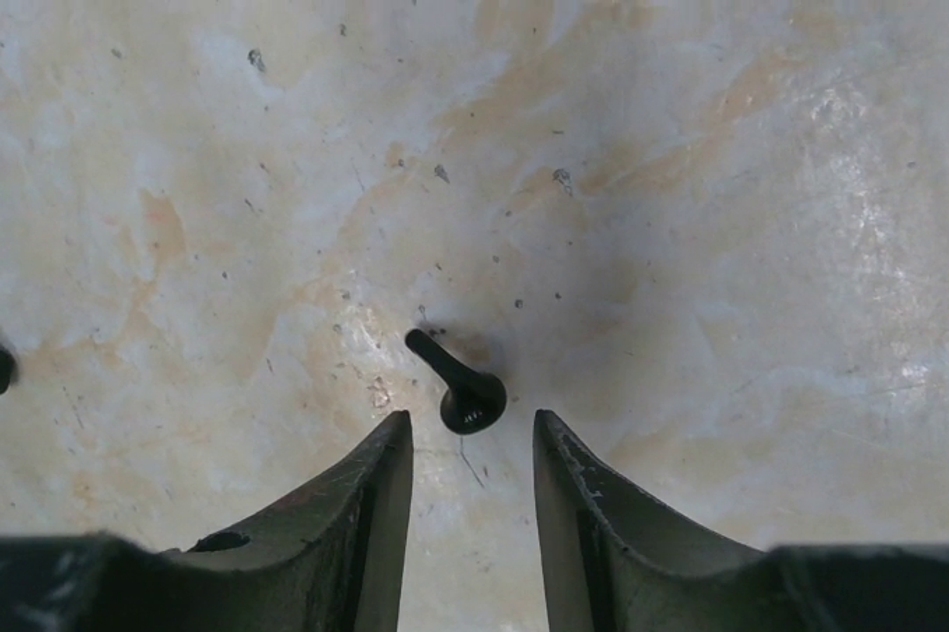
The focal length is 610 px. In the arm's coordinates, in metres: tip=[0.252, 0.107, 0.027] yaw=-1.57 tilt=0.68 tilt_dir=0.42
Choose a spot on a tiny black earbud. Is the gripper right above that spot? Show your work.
Tiny black earbud: at (474, 399)
Going straight down, the gripper lands at: (486, 408)
Gap right in the image ~ -0.003 m
Gap up in the image ~ 0.002 m
Image right, in the arm's axes = (cos(yaw), sin(yaw)) = (cos(-1.57), sin(-1.57)) = (0.001, -1.000)
Image up, in the arm's axes = (-sin(yaw), cos(yaw)) = (1.000, 0.001)
Move = gap right * image right + gap up * image up = -0.003 * (0.001, -1.000) + 0.002 * (1.000, 0.001) = (0.002, 0.003) m
New position = tip + move = (0.252, 0.107) + (0.002, 0.003) = (0.254, 0.110) m
Length of the move = sqrt(0.002**2 + 0.003**2) = 0.004 m
Lined up (within 0.02 m)? 0.004 < 0.02, so yes
